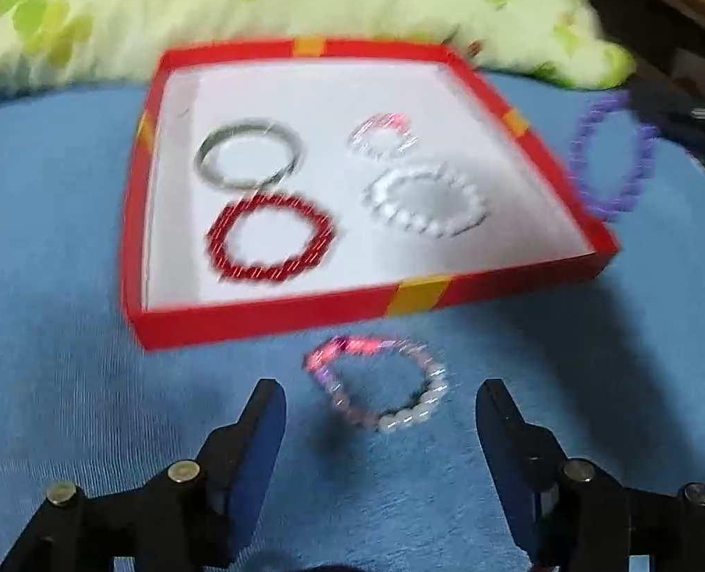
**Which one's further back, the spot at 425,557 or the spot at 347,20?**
the spot at 347,20

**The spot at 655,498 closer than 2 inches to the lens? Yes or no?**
no

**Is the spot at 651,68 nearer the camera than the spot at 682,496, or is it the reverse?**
the spot at 682,496

